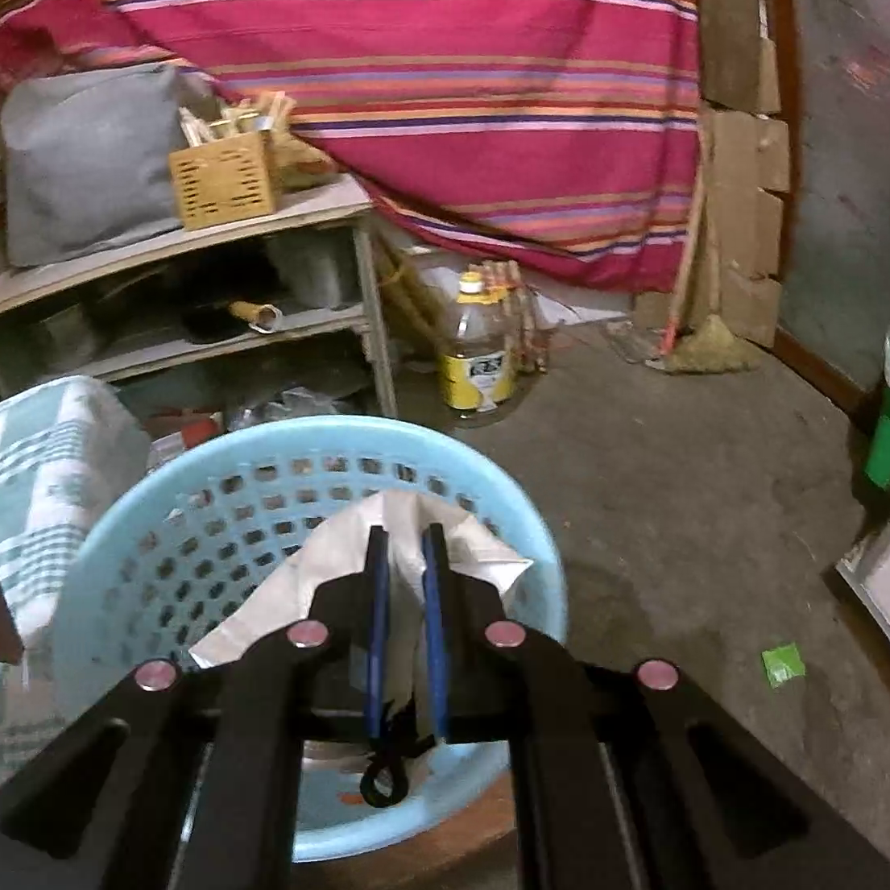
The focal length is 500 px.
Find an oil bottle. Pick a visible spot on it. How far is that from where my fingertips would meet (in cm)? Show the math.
Where the fingertips would meet: pixel (407, 546), depth ~ 12.9 cm
Oil bottle: pixel (479, 358), depth ~ 102.6 cm
Ahead = object depth - fingertip depth = 102.6 - 12.9 = 89.7 cm
Right of the fingertips ~ 15.9 cm
Down from the fingertips ~ -14.3 cm
Distance = sqrt(ahead**2 + right**2 + down**2) = sqrt(89.7**2 + 15.9**2 + (-14.3)**2) = 92.2 cm
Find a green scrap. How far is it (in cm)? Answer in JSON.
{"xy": [784, 663], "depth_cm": 53.3}
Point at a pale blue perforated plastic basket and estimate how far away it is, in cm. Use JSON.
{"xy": [192, 540], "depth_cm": 29.8}
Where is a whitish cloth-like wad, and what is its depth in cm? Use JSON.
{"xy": [336, 547], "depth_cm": 14.2}
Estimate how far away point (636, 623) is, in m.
0.670
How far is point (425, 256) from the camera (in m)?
1.175
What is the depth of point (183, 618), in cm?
28.9
